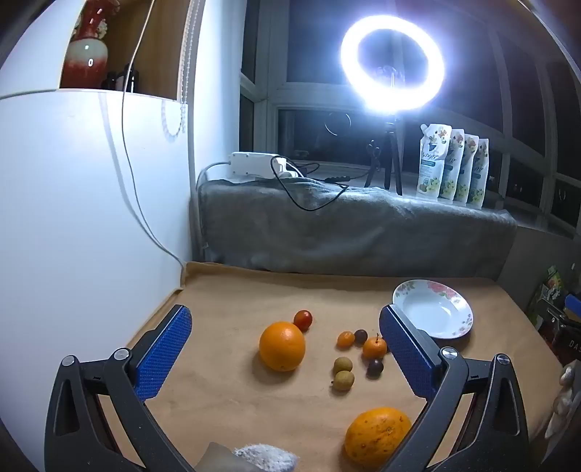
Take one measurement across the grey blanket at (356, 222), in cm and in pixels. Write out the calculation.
Actual span ~ 18.2 cm
Edge pixels: (353, 275), (359, 187)
Apparent span = sqrt((359 - 353)**2 + (275 - 187)**2) = 88 px
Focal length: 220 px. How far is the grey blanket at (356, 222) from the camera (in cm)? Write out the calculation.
Depth = focal length * actual span / apparent span = 220 * 18.2 / 88 = 45.5 cm
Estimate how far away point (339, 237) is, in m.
0.431
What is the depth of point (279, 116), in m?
1.063
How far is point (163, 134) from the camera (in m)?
0.325
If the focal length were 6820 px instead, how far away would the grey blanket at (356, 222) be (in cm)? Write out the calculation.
Depth = focal length * actual span / apparent span = 6820 * 18.2 / 88 = 1410.5 cm
